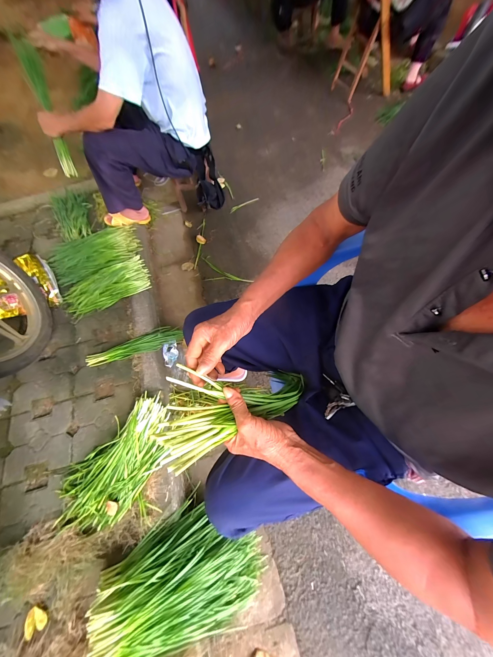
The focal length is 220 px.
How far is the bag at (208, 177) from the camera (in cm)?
113.4
